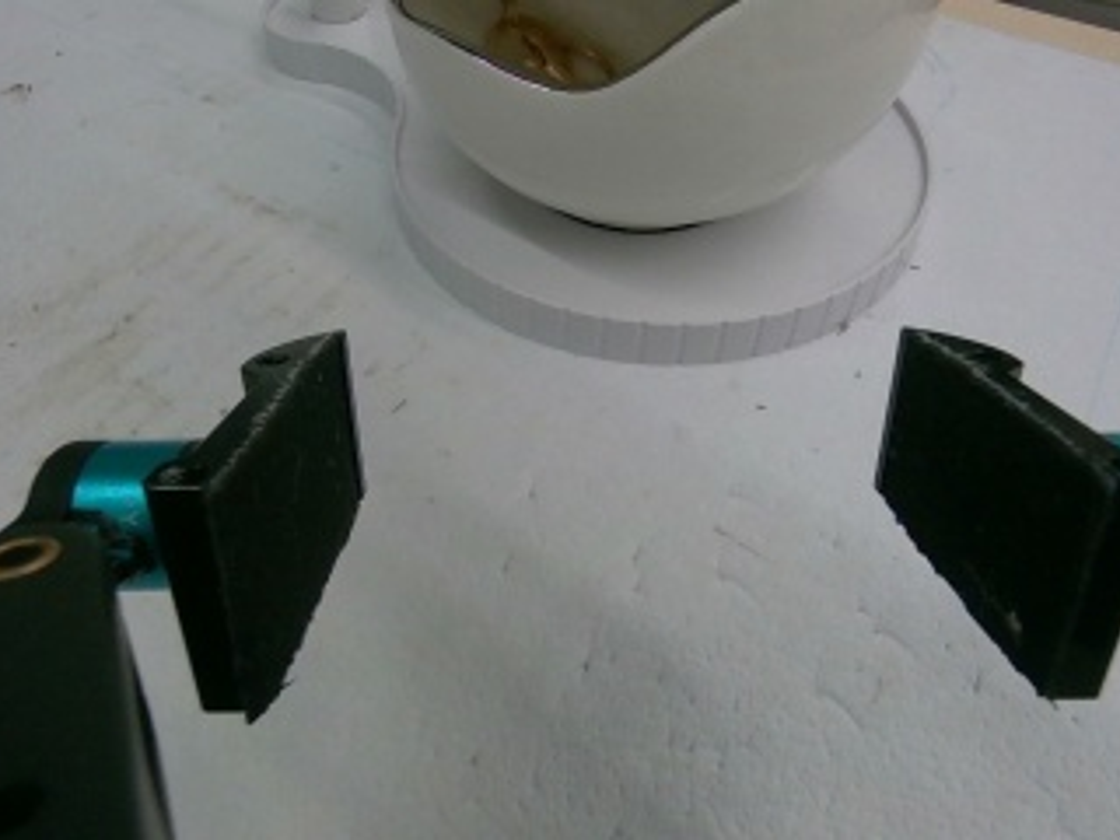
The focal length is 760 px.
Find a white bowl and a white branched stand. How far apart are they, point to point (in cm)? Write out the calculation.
White bowl: pixel (701, 96), depth ≈ 15.1 cm
White branched stand: pixel (726, 288), depth ≈ 20.1 cm
Difference across the image ≈ 3.4 cm
Depth difference = 20.1 - 15.1 = 5.0 cm
Distance = sqrt(difference across the image^2 + depth difference^2) = sqrt(3.4^2 + 5.0^2) = 6.0 cm
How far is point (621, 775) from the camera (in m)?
0.140
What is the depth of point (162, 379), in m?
0.198
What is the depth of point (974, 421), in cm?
9.1
